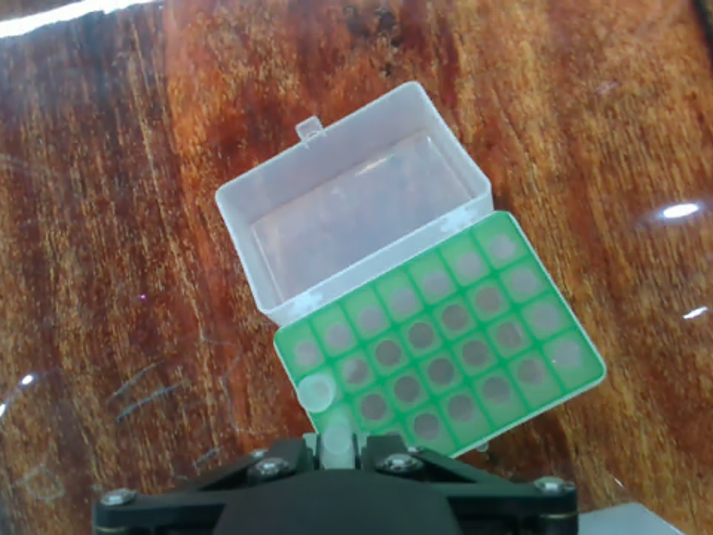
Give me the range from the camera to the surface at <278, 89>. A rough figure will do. 45 centimeters
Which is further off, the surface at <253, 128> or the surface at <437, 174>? the surface at <253, 128>
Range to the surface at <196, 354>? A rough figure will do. 44 centimeters
